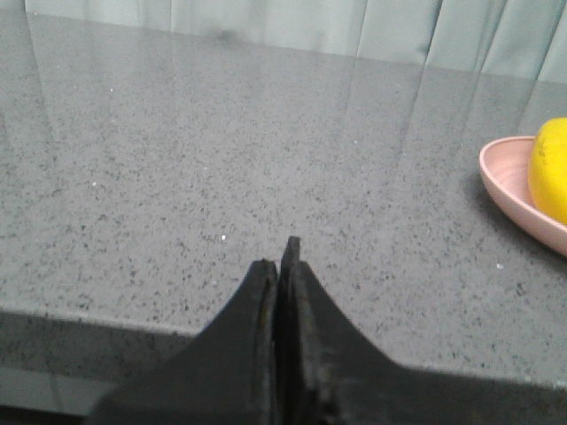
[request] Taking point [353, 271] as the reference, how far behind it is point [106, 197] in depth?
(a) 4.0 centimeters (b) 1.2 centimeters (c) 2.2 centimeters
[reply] (a)
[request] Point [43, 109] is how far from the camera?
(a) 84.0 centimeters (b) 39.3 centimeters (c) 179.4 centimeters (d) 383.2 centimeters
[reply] (b)
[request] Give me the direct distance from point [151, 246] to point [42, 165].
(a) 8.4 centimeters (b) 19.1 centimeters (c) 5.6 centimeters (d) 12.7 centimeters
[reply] (d)
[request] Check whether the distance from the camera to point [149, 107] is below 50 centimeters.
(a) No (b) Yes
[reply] (b)
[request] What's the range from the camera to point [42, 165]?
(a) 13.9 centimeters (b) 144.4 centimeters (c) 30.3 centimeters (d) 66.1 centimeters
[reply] (c)
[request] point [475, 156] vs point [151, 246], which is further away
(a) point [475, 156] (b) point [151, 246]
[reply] (a)
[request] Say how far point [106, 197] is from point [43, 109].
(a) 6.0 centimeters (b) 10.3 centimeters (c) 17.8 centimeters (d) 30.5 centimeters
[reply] (c)
